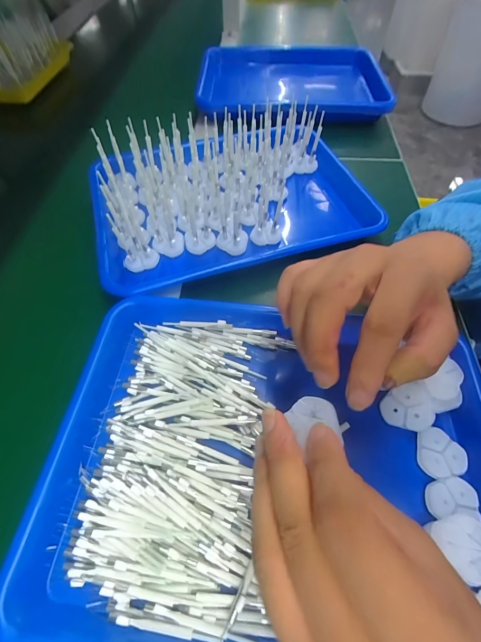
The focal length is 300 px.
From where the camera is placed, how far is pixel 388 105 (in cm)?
48.1

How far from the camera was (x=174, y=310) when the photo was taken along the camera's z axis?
0.29m

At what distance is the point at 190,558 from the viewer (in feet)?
0.65

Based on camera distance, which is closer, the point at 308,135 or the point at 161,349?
the point at 161,349

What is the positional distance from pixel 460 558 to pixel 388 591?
0.15 meters

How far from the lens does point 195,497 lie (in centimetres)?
21.4

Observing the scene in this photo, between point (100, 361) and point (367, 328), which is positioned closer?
point (367, 328)

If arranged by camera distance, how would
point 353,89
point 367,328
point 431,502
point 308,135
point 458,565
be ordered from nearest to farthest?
point 367,328 → point 458,565 → point 431,502 → point 308,135 → point 353,89

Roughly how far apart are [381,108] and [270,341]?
1.497 feet

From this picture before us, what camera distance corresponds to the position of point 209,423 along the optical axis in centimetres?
24.2

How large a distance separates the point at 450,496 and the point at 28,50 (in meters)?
0.94

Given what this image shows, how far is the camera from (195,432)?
0.24 m

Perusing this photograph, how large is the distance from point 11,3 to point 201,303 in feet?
5.11

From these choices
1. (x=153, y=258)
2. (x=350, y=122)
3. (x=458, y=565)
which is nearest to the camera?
(x=458, y=565)

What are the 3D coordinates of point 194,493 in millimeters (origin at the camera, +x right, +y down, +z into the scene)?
(-33, 124, 215)

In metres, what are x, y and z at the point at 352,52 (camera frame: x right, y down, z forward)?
(0.225, -0.538, 0.600)

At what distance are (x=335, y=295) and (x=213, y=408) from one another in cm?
14.1

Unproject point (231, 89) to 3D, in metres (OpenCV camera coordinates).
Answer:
(-0.019, -0.499, 0.645)

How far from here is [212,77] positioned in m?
0.62

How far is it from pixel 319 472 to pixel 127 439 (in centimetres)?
16.7

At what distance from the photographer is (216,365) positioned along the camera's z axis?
271 millimetres

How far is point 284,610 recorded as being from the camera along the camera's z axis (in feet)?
0.39

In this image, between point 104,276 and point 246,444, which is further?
point 104,276
